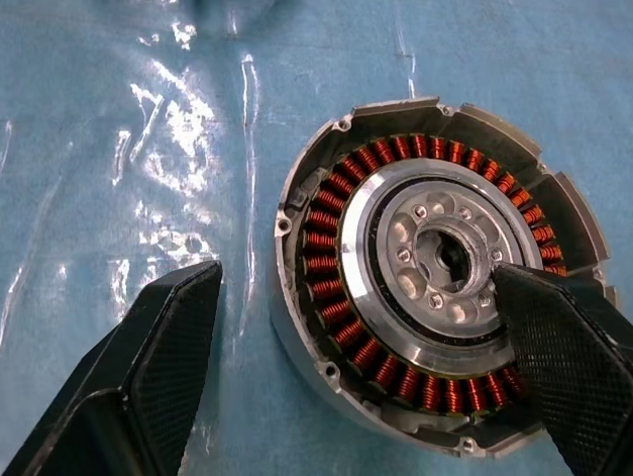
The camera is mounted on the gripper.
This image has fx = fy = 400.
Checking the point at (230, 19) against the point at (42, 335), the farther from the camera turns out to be the point at (230, 19).
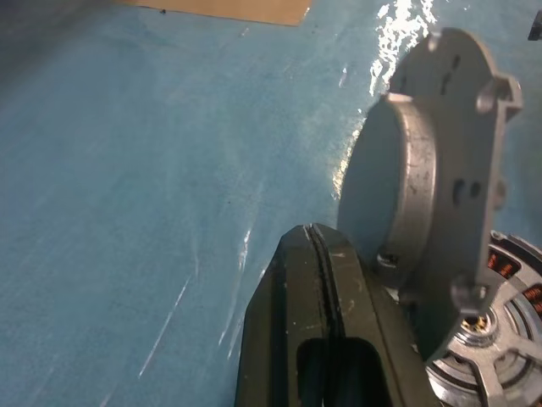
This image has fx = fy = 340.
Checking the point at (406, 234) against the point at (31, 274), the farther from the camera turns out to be the point at (31, 274).
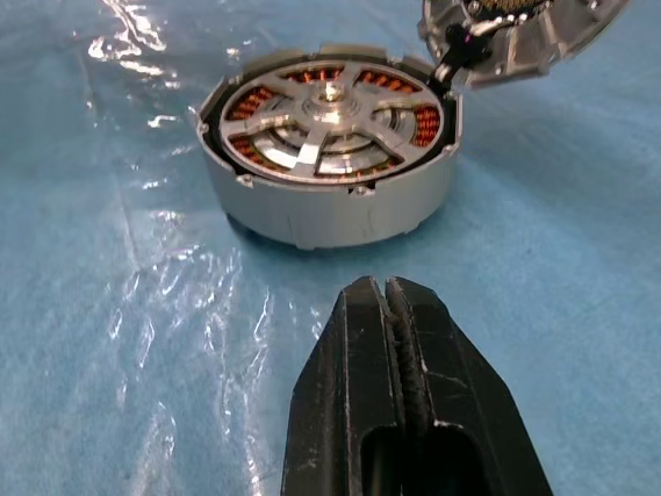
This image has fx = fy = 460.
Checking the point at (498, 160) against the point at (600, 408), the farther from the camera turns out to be the point at (498, 160).
